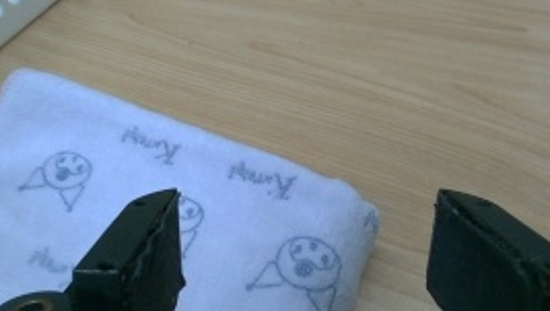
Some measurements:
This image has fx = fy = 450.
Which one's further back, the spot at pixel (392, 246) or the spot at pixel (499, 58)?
The spot at pixel (499, 58).
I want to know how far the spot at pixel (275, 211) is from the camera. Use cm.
~15.3 centimeters.
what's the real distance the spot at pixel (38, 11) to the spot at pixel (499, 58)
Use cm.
~28.7 centimeters.
